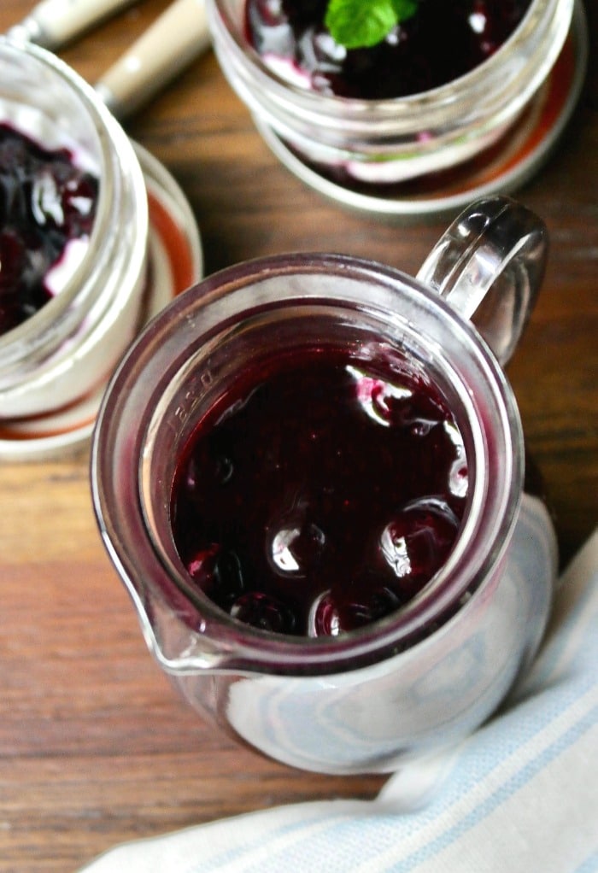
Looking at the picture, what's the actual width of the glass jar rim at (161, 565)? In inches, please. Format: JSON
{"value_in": 2.8}

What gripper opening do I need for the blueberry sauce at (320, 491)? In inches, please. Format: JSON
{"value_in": 2.2}

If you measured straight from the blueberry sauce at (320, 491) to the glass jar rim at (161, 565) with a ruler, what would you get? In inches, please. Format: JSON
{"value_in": 1.6}

